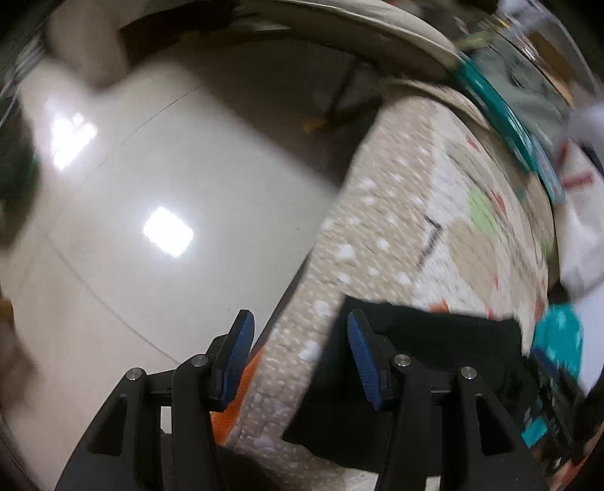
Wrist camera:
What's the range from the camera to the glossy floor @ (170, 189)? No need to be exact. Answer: Roughly 18 in.
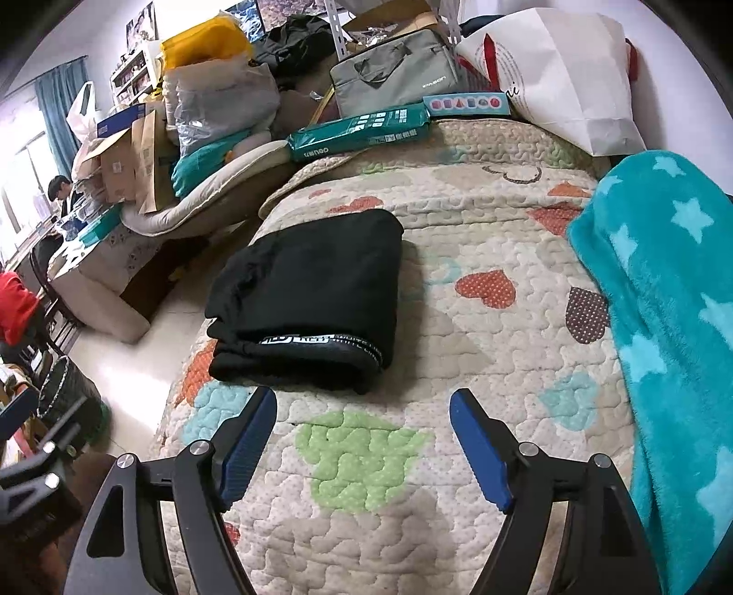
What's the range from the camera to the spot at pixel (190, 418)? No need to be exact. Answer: Roughly 9 in.
